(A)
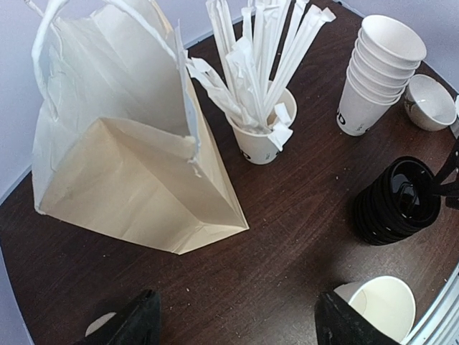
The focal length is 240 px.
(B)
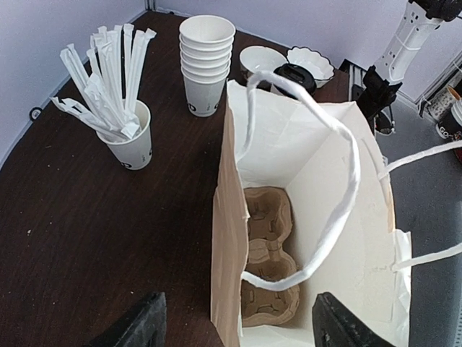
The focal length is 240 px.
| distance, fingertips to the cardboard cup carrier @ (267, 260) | 23.8 centimetres |
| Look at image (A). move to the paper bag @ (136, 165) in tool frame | 6.4 centimetres to the left / 3.6 centimetres up / 7.1 centimetres forward |
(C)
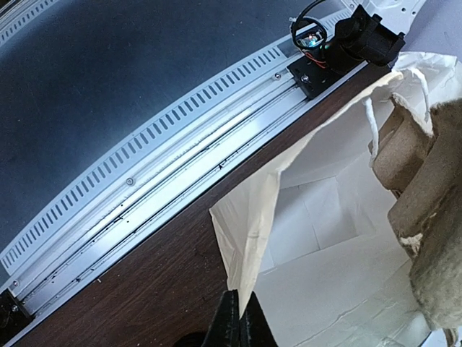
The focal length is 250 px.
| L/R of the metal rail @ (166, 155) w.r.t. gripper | Left |
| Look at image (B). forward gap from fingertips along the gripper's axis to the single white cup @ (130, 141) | 25.2 centimetres |
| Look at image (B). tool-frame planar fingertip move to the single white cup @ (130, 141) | 15.7 centimetres to the left / 0.5 centimetres up |
